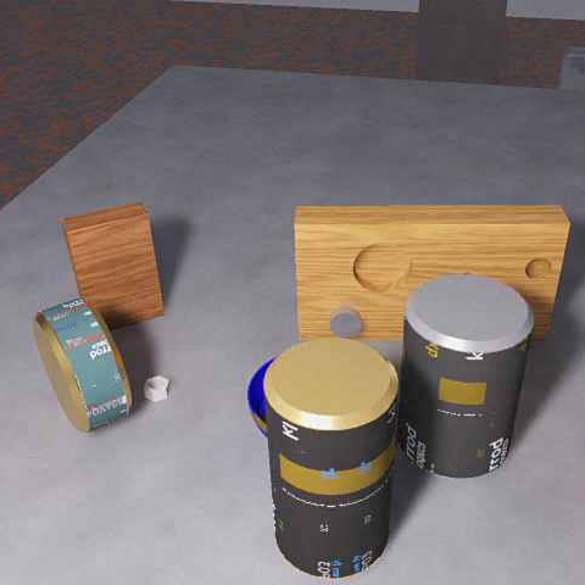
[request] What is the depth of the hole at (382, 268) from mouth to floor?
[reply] about 1 cm
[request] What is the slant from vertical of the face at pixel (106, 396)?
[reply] about 4 deg
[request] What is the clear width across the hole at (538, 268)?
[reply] about 2 cm
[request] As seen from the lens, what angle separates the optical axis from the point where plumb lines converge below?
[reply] about 55 deg
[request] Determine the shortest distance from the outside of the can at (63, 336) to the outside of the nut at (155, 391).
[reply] about 2 cm
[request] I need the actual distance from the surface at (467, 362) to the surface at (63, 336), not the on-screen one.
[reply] about 24 cm
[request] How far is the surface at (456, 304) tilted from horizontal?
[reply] about 0 deg
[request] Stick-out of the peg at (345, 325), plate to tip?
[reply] about 1 cm
